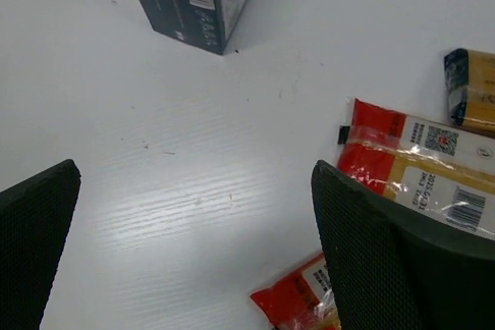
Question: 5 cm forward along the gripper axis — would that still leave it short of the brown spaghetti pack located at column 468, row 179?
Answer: Yes.

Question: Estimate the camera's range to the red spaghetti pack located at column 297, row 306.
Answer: 31 cm.

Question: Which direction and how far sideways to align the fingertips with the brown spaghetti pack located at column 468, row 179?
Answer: 20 cm right.

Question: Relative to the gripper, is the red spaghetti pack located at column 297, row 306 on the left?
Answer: No.

